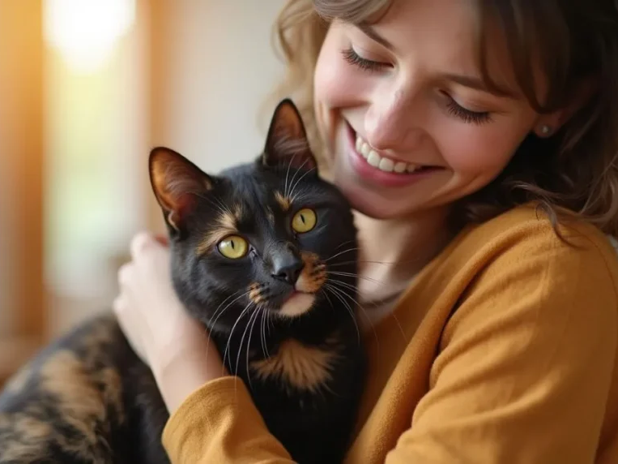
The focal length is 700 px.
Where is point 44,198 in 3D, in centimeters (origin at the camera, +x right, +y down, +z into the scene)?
(-101, -13, 264)

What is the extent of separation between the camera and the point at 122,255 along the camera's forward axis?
2.97 meters

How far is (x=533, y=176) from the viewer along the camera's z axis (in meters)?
1.13

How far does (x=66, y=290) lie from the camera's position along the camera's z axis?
287 centimetres

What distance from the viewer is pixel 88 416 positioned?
1090 mm

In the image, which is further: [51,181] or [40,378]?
[51,181]

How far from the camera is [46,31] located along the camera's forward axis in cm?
257

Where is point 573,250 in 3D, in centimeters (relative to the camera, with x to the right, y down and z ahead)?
(34, 2, 91)

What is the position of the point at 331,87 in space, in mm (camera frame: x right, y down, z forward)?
(35, -222, 1075)

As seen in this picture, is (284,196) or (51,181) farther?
(51,181)

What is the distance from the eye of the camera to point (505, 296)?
91cm

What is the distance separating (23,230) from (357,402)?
74.9 inches

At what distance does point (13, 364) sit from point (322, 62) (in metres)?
1.88

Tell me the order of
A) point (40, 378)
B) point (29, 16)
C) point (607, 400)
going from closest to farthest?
point (607, 400) < point (40, 378) < point (29, 16)

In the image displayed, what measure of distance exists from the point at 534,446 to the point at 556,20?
55 centimetres

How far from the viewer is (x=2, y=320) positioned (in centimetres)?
266

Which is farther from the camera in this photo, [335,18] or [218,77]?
[218,77]

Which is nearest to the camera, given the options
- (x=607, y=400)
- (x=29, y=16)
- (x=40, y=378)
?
(x=607, y=400)

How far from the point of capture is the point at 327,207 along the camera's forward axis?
110 cm

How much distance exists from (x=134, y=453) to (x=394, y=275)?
20.8 inches

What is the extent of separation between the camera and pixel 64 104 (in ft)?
9.29

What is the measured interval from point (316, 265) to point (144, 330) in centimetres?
33

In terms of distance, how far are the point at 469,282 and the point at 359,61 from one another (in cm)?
37
